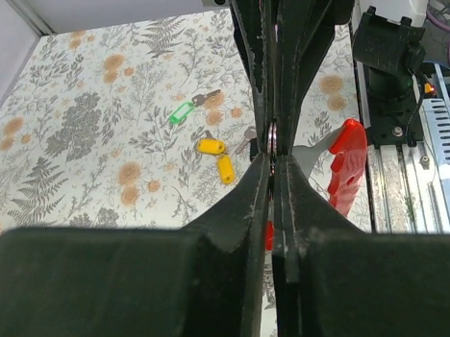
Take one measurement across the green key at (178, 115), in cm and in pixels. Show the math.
Physical size: about 4.9 cm
Opposite edges: (171, 123), (192, 103)
Size in the image = sqrt((192 - 171)^2 + (123 - 103)^2) = 29 px
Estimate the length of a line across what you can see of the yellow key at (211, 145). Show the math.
Physical size: about 4.5 cm
Opposite edges: (198, 144), (225, 148)
Size in the image = sqrt((225 - 198)^2 + (148 - 144)^2) = 27 px
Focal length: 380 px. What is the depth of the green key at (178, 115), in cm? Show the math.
Distance from the camera = focal length * physical size / size in the image = 380 * 4.9 / 29 = 64.2 cm
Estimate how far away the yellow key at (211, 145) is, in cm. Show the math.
Distance from the camera = focal length * physical size / size in the image = 380 * 4.5 / 27 = 63.3 cm
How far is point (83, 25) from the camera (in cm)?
90.1
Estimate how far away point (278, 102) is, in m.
0.143
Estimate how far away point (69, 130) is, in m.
0.674
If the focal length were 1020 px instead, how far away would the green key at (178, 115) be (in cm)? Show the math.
Distance from the camera = focal length * physical size / size in the image = 1020 * 4.9 / 29 = 172.3 cm
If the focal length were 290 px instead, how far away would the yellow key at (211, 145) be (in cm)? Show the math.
Distance from the camera = focal length * physical size / size in the image = 290 * 4.5 / 27 = 48.3 cm
